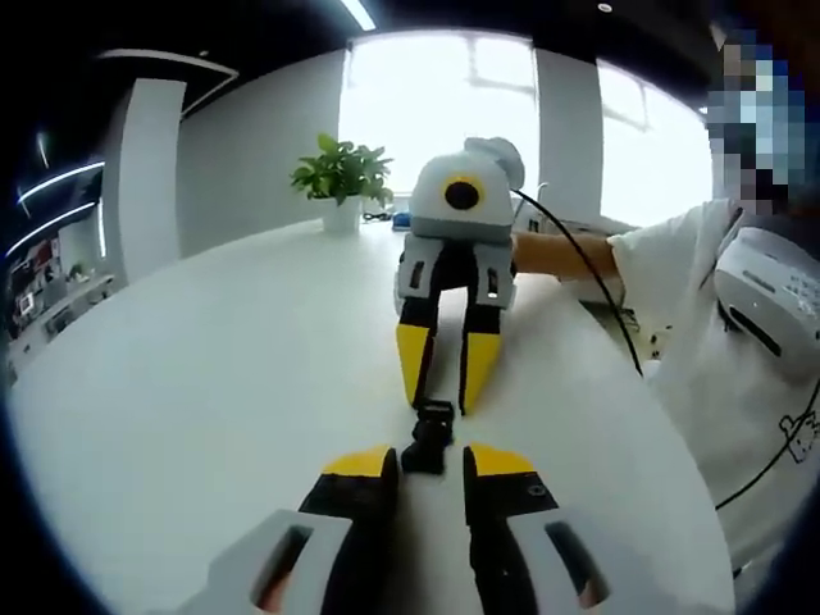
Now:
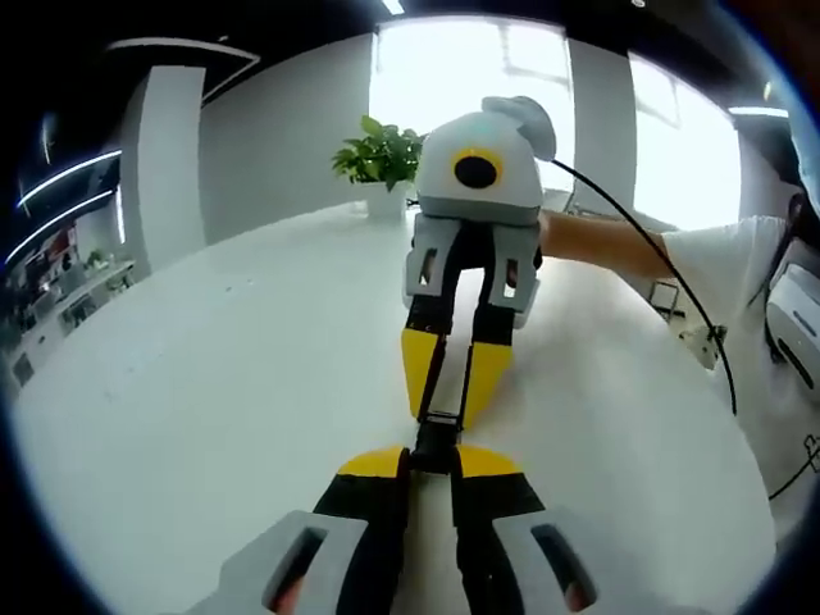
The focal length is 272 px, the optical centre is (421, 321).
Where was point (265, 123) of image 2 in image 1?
[240, 139]
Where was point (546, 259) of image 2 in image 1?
hidden
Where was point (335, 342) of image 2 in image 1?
[245, 337]
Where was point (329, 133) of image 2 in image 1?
[296, 150]
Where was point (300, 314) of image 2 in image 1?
[229, 316]
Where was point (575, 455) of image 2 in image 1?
[407, 435]
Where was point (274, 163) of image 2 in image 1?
[247, 179]
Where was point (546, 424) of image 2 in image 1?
[387, 404]
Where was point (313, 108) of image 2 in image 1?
[285, 124]
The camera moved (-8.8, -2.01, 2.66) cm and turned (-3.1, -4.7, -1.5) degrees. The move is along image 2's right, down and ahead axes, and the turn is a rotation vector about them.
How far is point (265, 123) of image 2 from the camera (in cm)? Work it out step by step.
Match in image 1: (240, 139)
Lens distortion: too large to triangulate
Depth ≈ 184.5 cm
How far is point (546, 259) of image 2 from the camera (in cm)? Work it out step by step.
Match in image 1: hidden, so can't triangulate
Depth ≈ 47.1 cm
